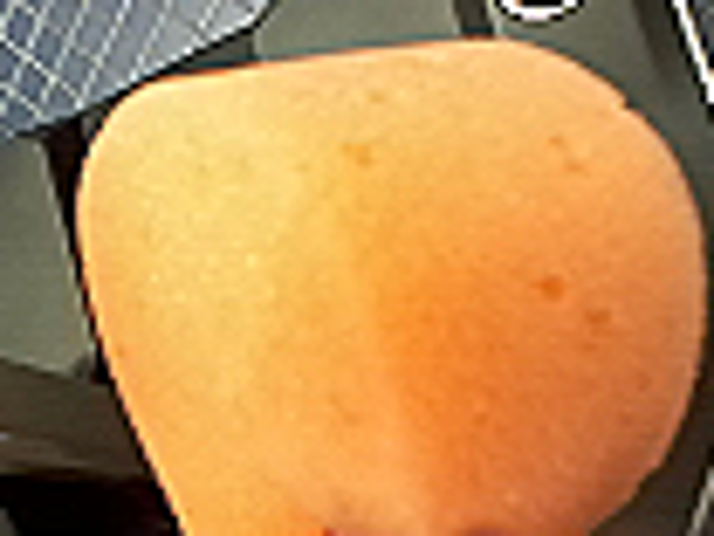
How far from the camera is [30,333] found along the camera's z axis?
0.448 m

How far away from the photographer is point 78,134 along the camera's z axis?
1.547 feet

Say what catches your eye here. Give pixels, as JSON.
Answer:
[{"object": "sponge", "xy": [401, 292]}]

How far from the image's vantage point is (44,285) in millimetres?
444

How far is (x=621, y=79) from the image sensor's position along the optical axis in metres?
0.326

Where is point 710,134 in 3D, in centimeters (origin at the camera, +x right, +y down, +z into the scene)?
(17.6, -6.7, 31.9)

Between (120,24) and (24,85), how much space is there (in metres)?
0.166

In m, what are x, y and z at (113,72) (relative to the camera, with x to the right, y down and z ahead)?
(-0.298, -0.240, 0.701)

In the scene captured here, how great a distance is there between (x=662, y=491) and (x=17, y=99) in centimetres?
80.4

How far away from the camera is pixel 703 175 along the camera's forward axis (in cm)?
32.1

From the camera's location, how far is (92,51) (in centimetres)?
70.3

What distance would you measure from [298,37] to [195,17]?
355 mm

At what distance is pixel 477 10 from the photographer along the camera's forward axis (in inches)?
13.39

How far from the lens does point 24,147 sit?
0.443 metres
